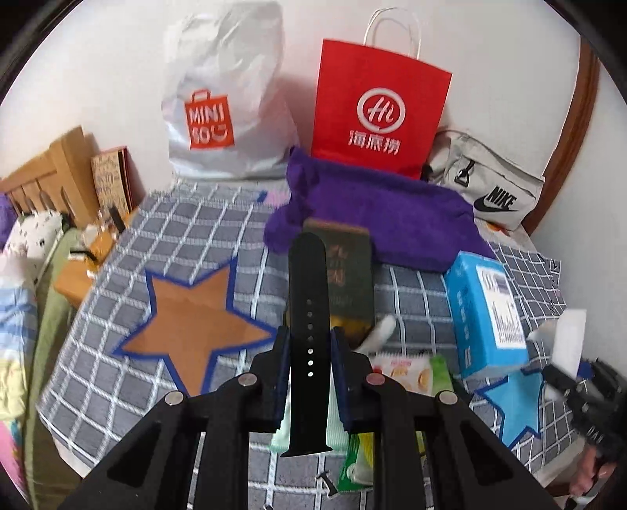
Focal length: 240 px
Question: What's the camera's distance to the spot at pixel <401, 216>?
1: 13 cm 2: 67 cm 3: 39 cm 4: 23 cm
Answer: 3

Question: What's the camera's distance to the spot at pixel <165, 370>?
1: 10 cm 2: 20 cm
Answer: 2

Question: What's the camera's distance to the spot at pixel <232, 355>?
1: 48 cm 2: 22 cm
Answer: 2

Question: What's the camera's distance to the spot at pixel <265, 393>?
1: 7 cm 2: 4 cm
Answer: 1

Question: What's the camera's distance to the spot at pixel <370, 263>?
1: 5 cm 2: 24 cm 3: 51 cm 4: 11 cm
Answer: 2

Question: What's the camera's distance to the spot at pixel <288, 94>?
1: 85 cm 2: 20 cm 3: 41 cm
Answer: 3

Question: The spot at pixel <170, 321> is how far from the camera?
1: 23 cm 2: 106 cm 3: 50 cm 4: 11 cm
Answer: 1

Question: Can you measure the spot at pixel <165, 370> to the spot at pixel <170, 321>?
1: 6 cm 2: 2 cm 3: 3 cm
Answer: 1

